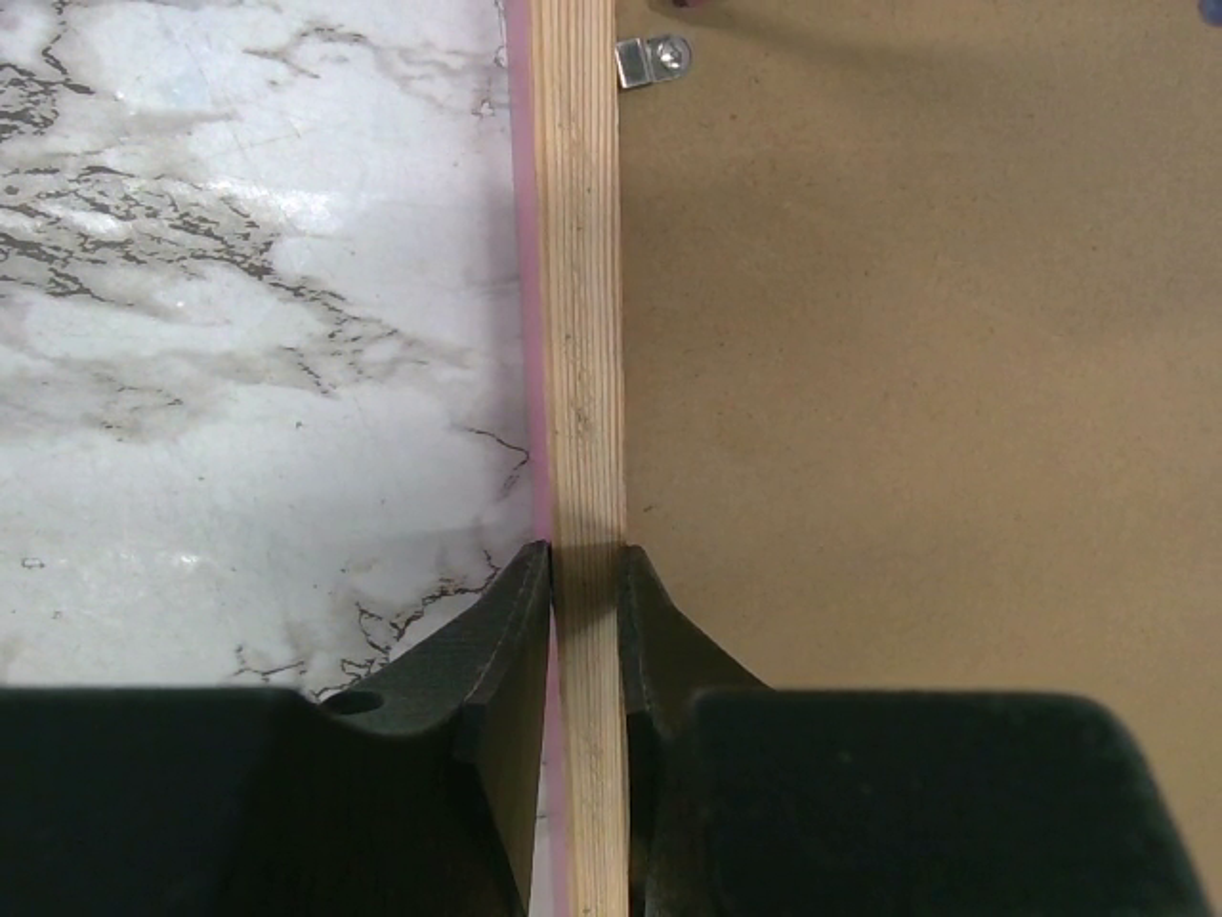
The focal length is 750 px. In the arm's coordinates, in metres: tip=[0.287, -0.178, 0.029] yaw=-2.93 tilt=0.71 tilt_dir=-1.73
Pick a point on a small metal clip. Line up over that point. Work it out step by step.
Small metal clip: pixel (659, 58)
Spot straight below the gripper: (583, 562)
Error right in the picture ≈ 0.016 m
Error up in the picture ≈ 0.094 m
Picture right, in the arm's axes = (cos(yaw), sin(yaw)) = (cos(-2.93), sin(-2.93)) = (-0.978, -0.210)
Picture up, in the arm's axes = (-sin(yaw), cos(yaw)) = (0.210, -0.978)
Move = error right · picture right + error up · picture up = 0.016 · (-0.978, -0.210) + 0.094 · (0.210, -0.978) = (0.004, -0.095) m
Target = tip + move = (0.287, -0.178) + (0.004, -0.095) = (0.291, -0.273) m
Distance to move = √(0.004² + (-0.095)²) = 0.095 m
Lined up already (within 0.02 m)? 0.095 ≥ 0.02, so no
